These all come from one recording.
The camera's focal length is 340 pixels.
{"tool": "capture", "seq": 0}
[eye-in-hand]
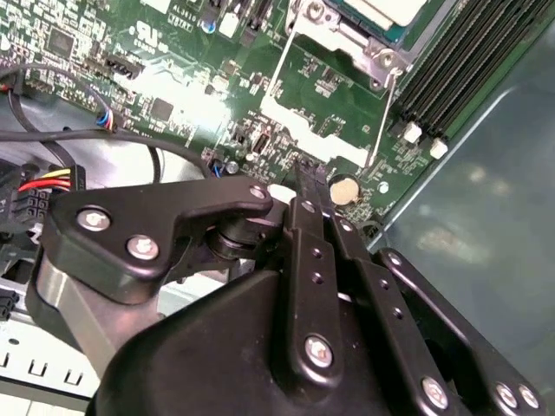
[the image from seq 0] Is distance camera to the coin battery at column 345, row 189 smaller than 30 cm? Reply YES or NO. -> YES
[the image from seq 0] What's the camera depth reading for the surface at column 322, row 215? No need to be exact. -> approx. 13 cm
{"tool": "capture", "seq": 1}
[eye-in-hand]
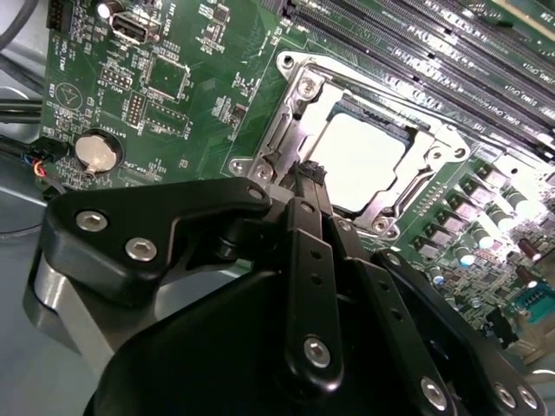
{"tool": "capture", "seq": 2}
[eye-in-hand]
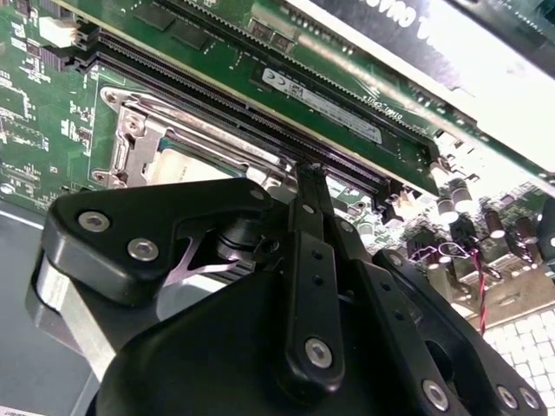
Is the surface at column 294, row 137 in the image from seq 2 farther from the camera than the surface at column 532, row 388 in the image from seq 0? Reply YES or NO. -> YES
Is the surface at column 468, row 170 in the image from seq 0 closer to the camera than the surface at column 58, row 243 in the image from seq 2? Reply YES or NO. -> NO
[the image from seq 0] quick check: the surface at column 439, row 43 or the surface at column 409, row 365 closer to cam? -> the surface at column 409, row 365
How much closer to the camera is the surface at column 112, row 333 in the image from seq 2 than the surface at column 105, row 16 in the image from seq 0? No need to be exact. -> 11 cm
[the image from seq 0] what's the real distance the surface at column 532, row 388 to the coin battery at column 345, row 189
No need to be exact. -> approx. 15 cm
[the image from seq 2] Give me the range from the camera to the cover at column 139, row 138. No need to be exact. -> approx. 15 cm
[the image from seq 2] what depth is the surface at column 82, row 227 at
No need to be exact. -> approx. 7 cm
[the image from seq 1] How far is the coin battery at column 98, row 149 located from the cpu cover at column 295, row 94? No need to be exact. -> approx. 10 cm
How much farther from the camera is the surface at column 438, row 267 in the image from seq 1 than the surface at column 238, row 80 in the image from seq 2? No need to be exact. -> 10 cm
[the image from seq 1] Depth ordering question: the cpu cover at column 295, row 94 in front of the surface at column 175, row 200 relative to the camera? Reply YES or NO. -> NO
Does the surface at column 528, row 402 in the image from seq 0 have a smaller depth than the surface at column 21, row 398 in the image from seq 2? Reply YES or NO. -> YES
